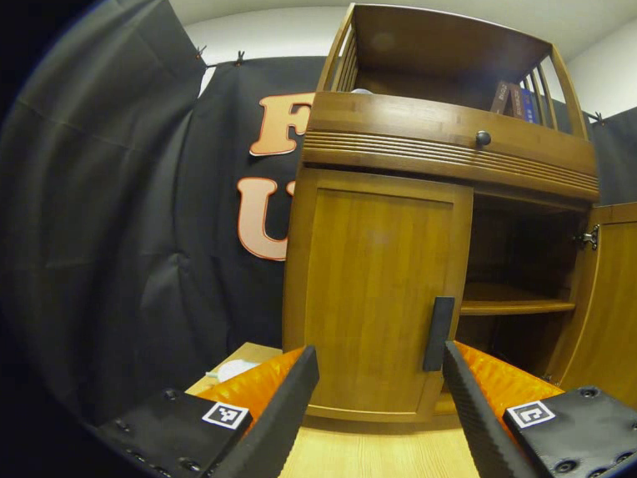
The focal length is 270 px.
Tell me the distance between the spot at (469, 397) and the shoe cabinet at (442, 148).
39.2 centimeters
Which is closer: the spot at (469, 397), the shoe cabinet at (442, 148)?
the spot at (469, 397)
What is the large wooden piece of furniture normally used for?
Storing things
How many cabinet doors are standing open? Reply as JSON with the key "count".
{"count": 1}
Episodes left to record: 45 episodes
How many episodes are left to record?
There are 45 episodes left to record.
What's the range from the camera to the spot at (420, 211)?
38.0 centimeters
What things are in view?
A wooden cabinet, some books, black cloth hung on the wall, orange letters and two gripper fingers are in view.
